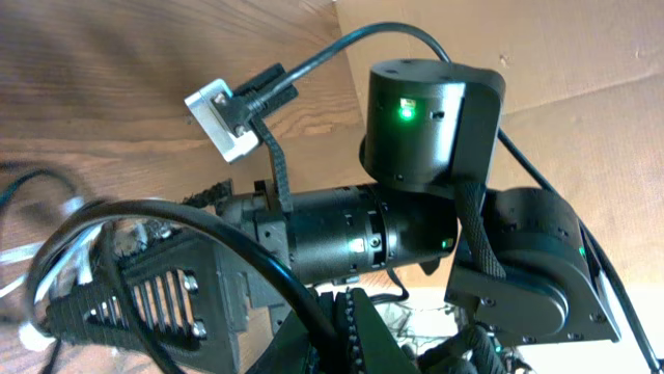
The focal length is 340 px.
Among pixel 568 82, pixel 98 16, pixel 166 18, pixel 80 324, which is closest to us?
pixel 80 324

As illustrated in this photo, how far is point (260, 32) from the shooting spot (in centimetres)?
63.9

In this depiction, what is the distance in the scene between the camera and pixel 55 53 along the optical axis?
0.36 metres

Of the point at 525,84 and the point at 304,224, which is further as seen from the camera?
the point at 525,84

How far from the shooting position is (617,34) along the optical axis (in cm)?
61.2

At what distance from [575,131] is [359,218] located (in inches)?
27.51

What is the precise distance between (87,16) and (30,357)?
1.200ft

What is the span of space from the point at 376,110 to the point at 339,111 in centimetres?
68.7

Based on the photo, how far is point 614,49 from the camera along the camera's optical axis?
61.9 cm

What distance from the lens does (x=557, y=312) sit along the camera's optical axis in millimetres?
151

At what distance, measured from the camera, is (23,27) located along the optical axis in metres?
0.34

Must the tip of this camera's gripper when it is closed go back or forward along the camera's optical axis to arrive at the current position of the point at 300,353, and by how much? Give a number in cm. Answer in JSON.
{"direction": "back", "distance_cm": 3.4}

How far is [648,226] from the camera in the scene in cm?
64.8

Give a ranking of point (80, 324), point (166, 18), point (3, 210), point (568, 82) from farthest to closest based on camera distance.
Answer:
point (568, 82), point (166, 18), point (3, 210), point (80, 324)

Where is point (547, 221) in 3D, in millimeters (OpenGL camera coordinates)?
(111, -18, -175)

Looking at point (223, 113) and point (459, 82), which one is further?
point (223, 113)

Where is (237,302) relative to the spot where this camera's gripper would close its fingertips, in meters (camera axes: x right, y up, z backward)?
(-0.039, -0.013, -0.042)

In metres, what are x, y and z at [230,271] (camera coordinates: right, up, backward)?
(-0.042, -0.034, -0.135)

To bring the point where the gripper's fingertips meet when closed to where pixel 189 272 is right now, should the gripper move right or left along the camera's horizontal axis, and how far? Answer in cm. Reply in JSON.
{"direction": "left", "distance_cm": 5.8}

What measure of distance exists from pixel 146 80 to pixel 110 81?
0.04 metres

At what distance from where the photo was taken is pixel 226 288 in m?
0.13

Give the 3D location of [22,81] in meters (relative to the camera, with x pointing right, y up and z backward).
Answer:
(-0.310, 0.105, -0.332)

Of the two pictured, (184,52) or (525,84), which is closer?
(184,52)

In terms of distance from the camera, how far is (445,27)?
76.7cm

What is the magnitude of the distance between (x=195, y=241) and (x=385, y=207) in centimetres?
10.1

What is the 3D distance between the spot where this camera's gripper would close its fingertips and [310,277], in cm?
8.9

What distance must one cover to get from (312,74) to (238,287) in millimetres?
695
